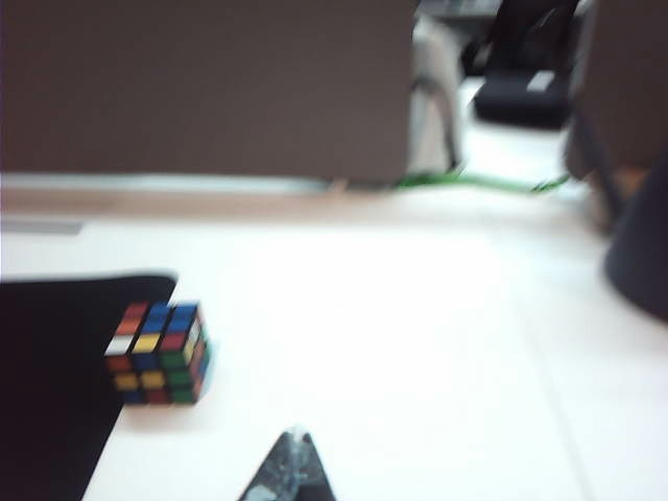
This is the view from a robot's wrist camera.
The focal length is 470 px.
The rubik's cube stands 5.8 cm high.
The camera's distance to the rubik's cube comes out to 34.0 cm.
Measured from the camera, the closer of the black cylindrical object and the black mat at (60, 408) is the black mat.
